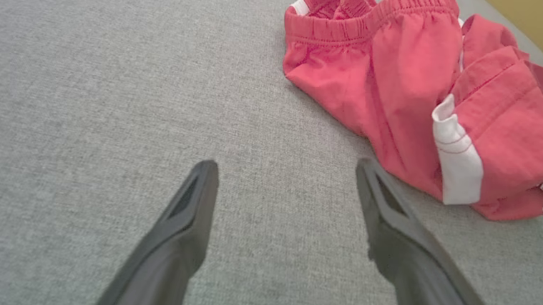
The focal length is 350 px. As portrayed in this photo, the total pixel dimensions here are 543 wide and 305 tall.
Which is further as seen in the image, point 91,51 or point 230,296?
point 91,51

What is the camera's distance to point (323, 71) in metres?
0.219

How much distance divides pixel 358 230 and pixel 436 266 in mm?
96

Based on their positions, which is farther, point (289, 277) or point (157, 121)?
point (157, 121)

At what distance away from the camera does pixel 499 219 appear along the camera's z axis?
0.191 m

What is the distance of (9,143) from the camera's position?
0.147 meters

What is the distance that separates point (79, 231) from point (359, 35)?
0.182 m

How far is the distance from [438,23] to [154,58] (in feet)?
0.540

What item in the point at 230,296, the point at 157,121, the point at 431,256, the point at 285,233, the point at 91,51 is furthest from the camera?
the point at 91,51

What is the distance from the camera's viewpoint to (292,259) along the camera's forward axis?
0.148m

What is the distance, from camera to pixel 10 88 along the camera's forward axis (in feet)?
0.542

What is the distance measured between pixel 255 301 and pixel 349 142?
4.16 inches

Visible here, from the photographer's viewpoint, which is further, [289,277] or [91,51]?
[91,51]

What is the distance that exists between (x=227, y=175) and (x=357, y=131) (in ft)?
0.277

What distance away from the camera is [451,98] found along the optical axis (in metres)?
0.164

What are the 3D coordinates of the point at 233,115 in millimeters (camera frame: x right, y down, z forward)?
(-21, -20, 193)

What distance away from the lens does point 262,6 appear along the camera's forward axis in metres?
0.310

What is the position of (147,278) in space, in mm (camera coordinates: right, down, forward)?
(-24, 25, 70)

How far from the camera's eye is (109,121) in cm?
16.7

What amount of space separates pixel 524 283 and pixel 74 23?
289mm

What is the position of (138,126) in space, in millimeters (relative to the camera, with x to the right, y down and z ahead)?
(-64, -13, 170)

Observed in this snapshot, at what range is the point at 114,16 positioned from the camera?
228 millimetres

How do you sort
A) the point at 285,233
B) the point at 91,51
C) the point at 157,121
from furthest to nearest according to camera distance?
the point at 91,51 → the point at 157,121 → the point at 285,233
